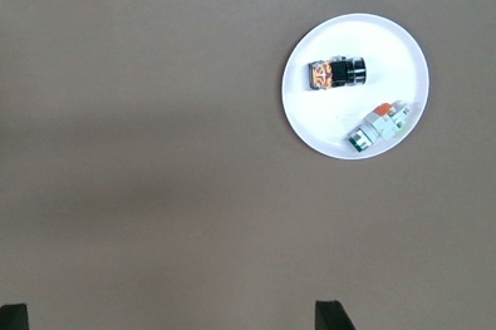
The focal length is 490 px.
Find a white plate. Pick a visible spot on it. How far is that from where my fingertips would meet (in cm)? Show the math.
Where the fingertips would meet: at (172, 311), depth ≈ 16.4 cm
White plate: at (322, 117), depth ≈ 63.5 cm
Ahead = object depth − fingertip depth = 63.5 − 16.4 = 47.1 cm
Right of the fingertips ≈ 16.5 cm
Down from the fingertips ≈ -8.3 cm
Distance = √(ahead² + right² + down²) = √(47.1² + 16.5² + (-8.3)²) = 50.6 cm
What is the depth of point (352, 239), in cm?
67.4
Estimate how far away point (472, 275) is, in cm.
67.9
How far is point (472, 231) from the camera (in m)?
0.665
